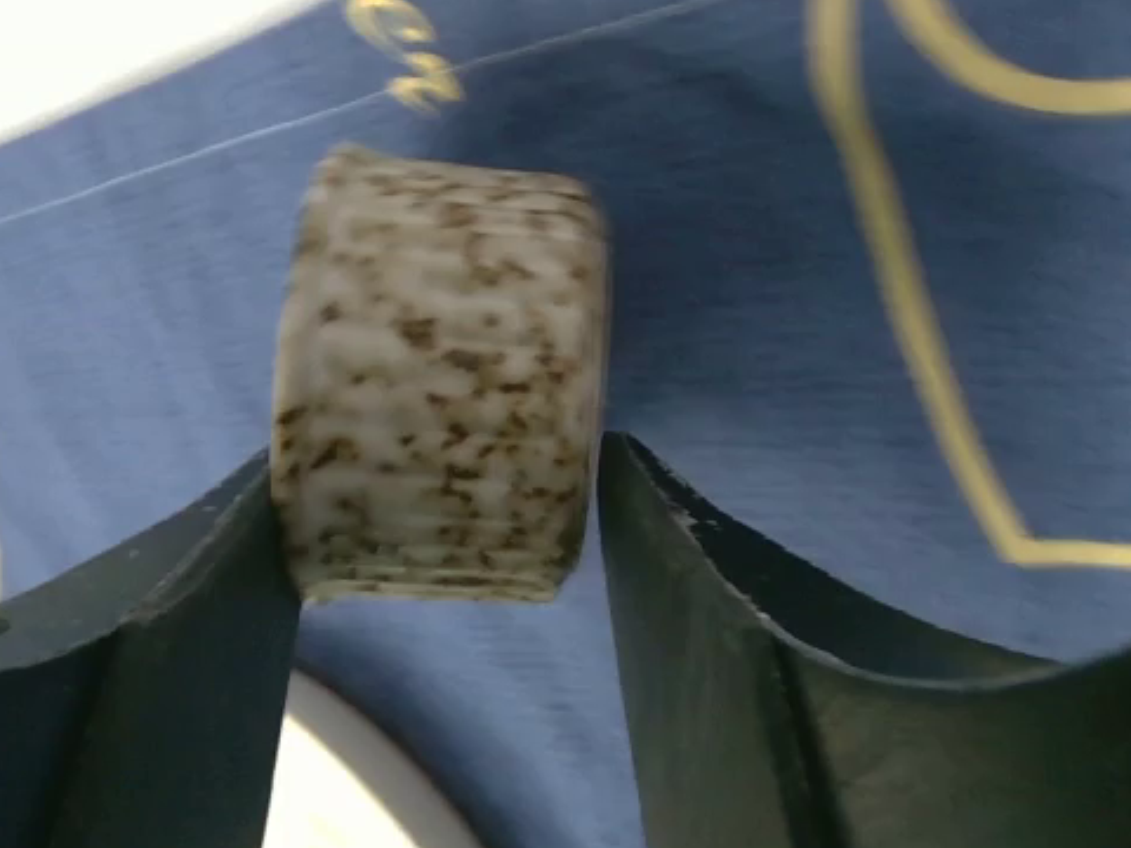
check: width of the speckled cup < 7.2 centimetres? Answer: Yes
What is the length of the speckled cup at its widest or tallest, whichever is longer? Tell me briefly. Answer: The actual length of the speckled cup is close to 6.3 centimetres.
